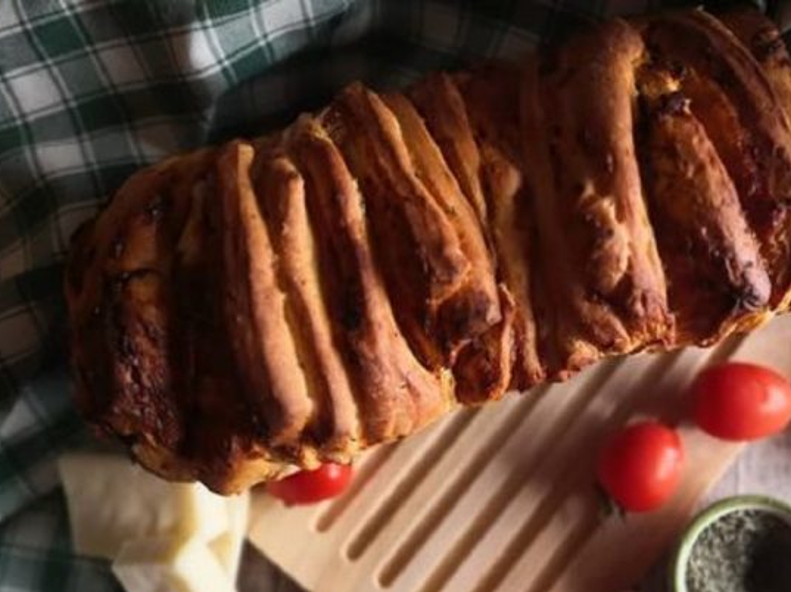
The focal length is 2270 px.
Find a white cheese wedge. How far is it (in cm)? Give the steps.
Pixel: (133, 505)
Endpoints: (65, 494), (243, 527)
Size in pixels = √((243 − 65)² + (527 − 494)²) = 181 px
Real size ≈ 6.6 cm
Distance = focal length × real size ÷ size in pixels = 2270 × 6.6 ÷ 181 = 82.8 cm
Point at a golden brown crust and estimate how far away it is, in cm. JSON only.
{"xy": [450, 248], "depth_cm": 71.2}
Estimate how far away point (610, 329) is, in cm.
72.5
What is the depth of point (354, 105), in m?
0.737
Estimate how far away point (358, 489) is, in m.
0.871
